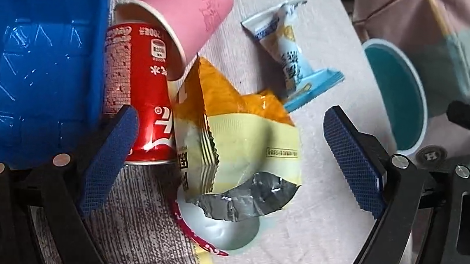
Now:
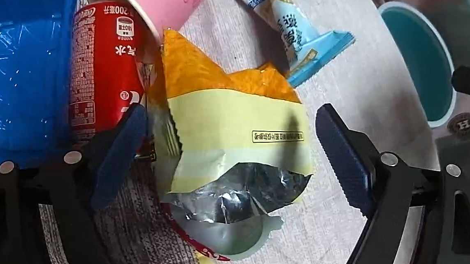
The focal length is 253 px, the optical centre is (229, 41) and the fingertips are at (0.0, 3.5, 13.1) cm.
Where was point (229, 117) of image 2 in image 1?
[252, 136]
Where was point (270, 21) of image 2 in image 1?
[273, 54]
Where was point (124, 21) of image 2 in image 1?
[157, 43]
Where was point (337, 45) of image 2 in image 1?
[328, 80]
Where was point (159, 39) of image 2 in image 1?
[185, 63]
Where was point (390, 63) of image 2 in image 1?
[369, 98]
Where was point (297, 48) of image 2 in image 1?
[297, 81]
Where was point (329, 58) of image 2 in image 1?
[320, 91]
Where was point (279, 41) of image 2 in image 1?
[281, 72]
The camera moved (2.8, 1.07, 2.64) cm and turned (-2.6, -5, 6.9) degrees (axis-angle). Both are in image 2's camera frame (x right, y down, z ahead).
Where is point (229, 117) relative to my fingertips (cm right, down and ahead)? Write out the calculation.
Match in image 1: (252, 136)
Lens distortion: small
With the camera's turn undone = (252, 136) rotated by (2.6, 5, -6.9) degrees = (285, 120)
Shift in x = 285 − 229 = 56 px
Pixels from centre = 285 − 229 = 56 px
Depth = (focal length × move right − pixels from centre × move ahead) / shift = (253 × 2.8 − 56 × 2.64) / 56 = (708.4 − 147.84) / 56 = 560.56 / 56 = 10.0 cm
Right of the camera = (x − centre x) × depth / focal length = (229 − 229) × 10.0 / 253 = 0.0 cm
Down from the camera = (y − centre y) × depth / focal length = (117 − 41) × 10.0 / 253 = 3.0 cm
From the fingertips = (right, down, depth) − fingertips = (0.0, 3.0, 10.0) − (0.0, 3.5, 13.1) = (0.0, -0.5, -3.1) cm
Between the fingers? maybe
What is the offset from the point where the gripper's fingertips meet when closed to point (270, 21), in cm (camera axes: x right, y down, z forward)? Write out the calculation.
Match in image 1: (273, 54)
Lens distortion: small
With the camera's turn undone = (273, 54) rotated by (2.6, 5, -6.9) degrees = (297, 36)
Shift in x = 297 − 270 = 27 px
Pixels from centre = 297 − 229 = 68 px
Depth = (focal length × move right − pixels from centre × move ahead) / shift = (253 × 2.8 − 68 × 2.64) / 27 = (708.4 − 179.52) / 27 = 528.88 / 27 = 19.6 cm
Right of the camera = (x − centre x) × depth / focal length = (270 − 229) × 19.6 / 253 = 3.2 cm
Down from the camera = (y − centre y) × depth / focal length = (21 − 41) × 19.6 / 253 = -1.5 cm
From the fingertips = (right, down, depth) − fingertips = (3.2, -1.5, 19.6) − (0.0, 3.5, 13.1) = (3.2, -5.0, 6.5) cm
Between the fingers? no
